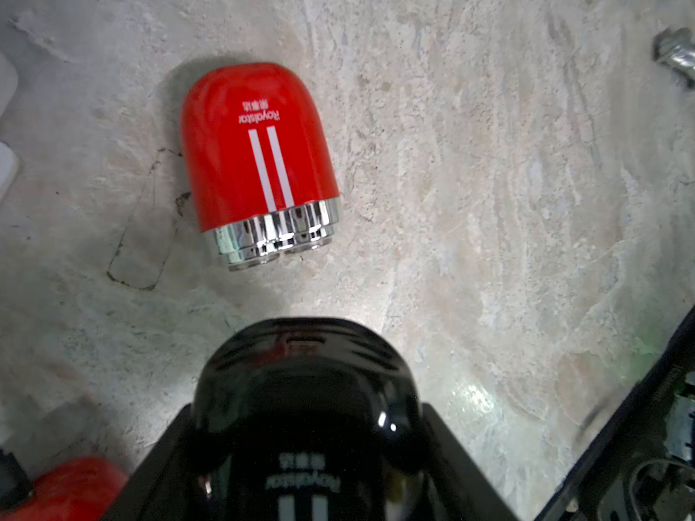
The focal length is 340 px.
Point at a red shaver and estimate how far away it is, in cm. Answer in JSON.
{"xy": [254, 145], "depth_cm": 12.2}
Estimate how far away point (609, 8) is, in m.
0.238
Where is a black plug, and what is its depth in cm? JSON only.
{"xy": [5, 479], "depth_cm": 10.8}
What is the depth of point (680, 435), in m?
0.211
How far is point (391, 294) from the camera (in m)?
0.173
